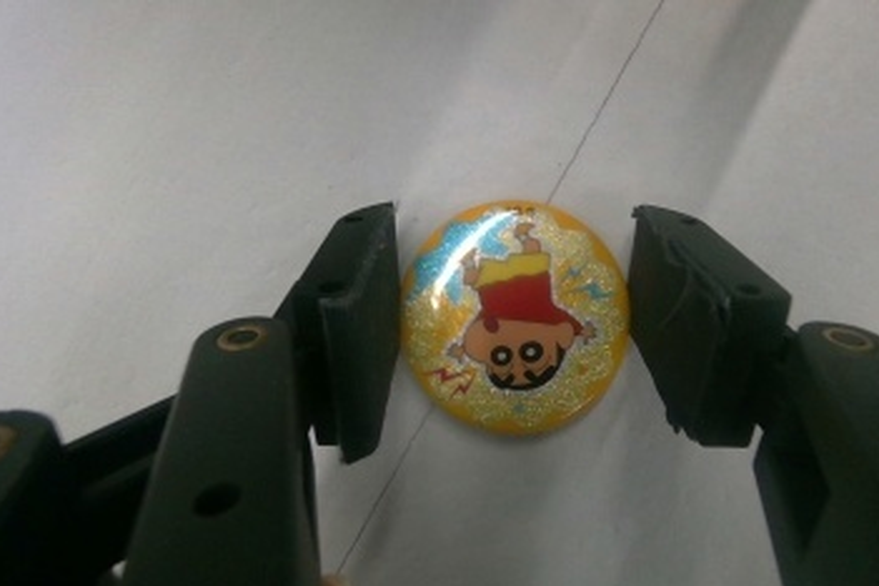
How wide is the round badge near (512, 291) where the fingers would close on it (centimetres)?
Somewhere near 3.9 centimetres.
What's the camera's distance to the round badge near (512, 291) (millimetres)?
I'd estimate 93 millimetres.
